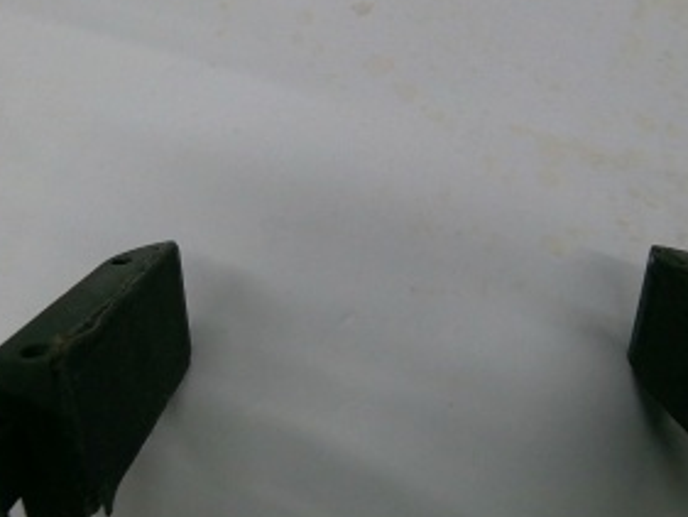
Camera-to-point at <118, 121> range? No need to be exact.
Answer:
It's 127 millimeters away.
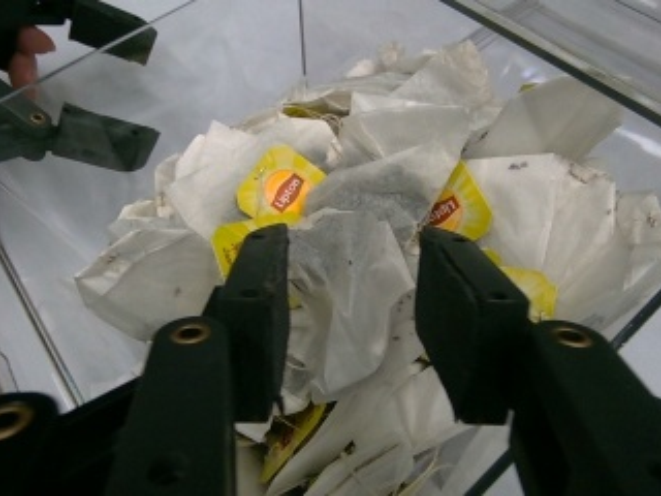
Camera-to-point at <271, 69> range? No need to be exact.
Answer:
It's 265 millimeters away.
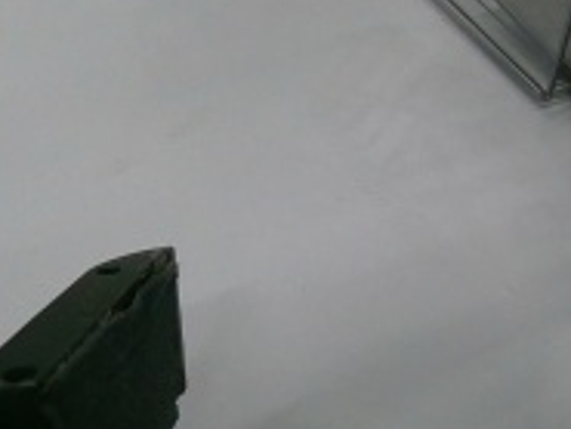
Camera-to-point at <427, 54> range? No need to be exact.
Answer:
It's 175 millimeters away.
